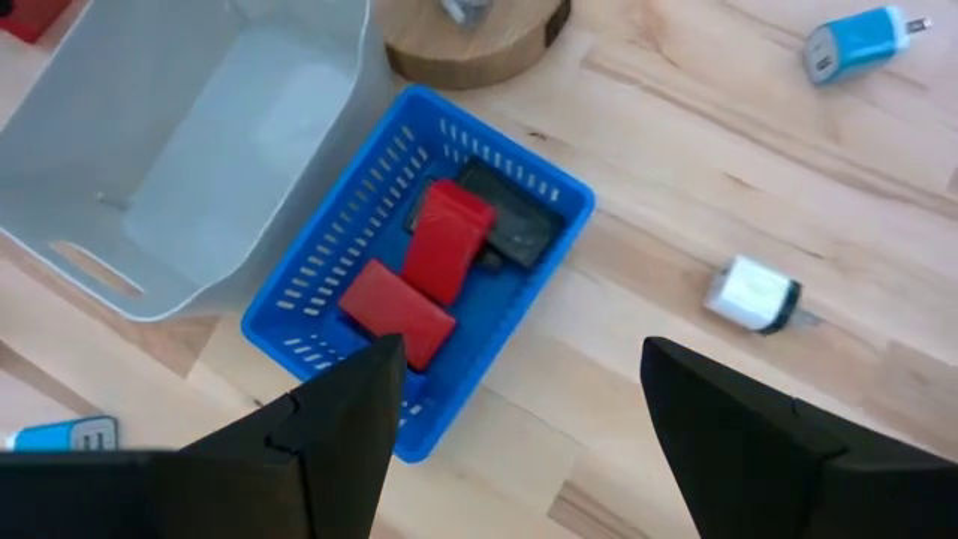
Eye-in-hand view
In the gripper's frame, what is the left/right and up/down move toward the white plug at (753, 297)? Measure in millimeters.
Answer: Move 126 mm right and 41 mm down.
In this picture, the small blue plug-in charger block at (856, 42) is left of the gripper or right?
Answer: Going by the photo, right.
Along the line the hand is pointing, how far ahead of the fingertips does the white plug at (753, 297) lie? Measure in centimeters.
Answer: That'd be 12.6 cm.
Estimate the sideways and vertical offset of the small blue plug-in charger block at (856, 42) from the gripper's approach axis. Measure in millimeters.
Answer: It's 189 mm right and 80 mm up.
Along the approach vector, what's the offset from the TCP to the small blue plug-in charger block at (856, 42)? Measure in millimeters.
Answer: 185 mm forward.
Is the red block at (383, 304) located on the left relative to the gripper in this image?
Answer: Yes
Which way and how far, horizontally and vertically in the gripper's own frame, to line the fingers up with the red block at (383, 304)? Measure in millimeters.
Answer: It's 64 mm left and 56 mm down.
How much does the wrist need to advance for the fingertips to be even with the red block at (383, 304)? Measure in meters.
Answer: Around 0.150 m forward.
